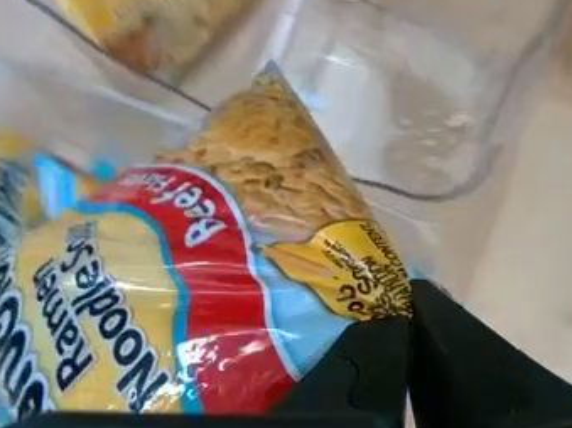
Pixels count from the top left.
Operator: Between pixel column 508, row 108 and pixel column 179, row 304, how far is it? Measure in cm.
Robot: 32.8
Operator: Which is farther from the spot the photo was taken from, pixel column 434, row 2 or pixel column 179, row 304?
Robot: pixel column 434, row 2
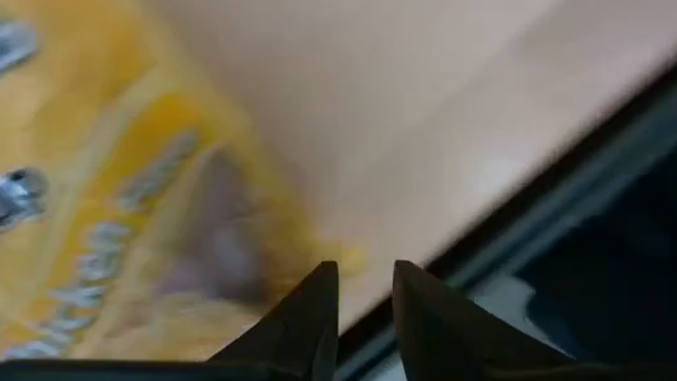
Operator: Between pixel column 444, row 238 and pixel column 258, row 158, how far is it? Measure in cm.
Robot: 7.7
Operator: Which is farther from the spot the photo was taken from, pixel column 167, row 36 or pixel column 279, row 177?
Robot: pixel column 279, row 177
